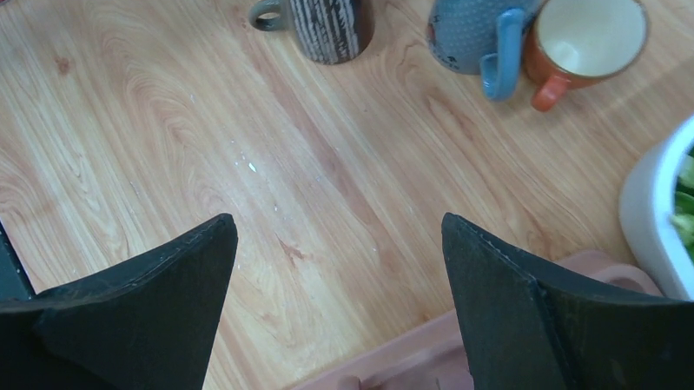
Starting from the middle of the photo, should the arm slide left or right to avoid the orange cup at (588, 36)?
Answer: left
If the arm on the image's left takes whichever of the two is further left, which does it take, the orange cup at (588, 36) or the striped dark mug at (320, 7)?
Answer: the striped dark mug
